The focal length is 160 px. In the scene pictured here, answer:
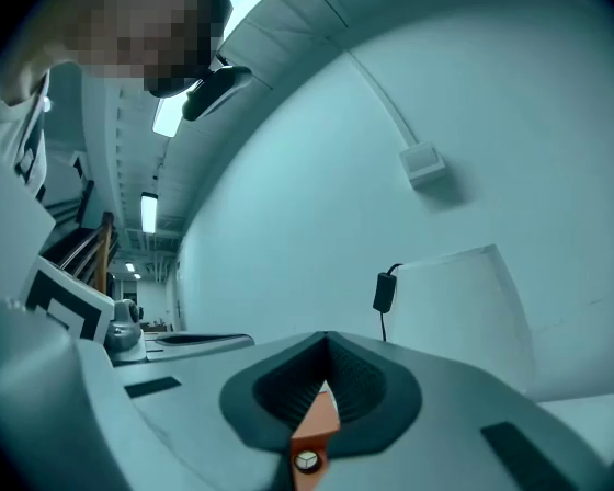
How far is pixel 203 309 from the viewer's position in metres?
1.390

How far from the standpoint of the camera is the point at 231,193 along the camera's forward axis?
1.071 m

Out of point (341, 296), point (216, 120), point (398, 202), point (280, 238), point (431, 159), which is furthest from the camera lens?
point (216, 120)

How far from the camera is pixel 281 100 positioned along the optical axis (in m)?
0.821

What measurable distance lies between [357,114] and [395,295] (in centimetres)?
56.5

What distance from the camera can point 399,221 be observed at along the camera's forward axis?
35.0 cm

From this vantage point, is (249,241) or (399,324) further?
(249,241)

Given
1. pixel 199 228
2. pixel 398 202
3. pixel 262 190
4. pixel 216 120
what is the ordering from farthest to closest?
pixel 199 228
pixel 216 120
pixel 262 190
pixel 398 202

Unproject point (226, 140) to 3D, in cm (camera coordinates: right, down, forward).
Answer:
(-81.2, -102.6, 142.1)

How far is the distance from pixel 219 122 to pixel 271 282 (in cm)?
151.4

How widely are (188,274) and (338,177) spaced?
2314 mm

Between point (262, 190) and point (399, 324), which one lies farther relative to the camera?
point (262, 190)

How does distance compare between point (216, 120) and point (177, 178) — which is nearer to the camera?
point (216, 120)

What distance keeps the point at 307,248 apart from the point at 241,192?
2.177 feet

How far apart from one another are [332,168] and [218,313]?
119.1cm

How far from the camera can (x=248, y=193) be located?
893 mm

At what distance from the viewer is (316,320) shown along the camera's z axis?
0.494m

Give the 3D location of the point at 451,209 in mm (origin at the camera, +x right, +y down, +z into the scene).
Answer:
(301, -77, 271)

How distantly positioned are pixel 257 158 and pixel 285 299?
787 millimetres

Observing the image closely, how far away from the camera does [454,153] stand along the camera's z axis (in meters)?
0.263

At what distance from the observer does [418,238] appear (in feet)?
1.041

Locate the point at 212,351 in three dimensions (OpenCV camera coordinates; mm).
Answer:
(-80, 86, 115)

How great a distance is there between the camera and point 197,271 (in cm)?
156.7
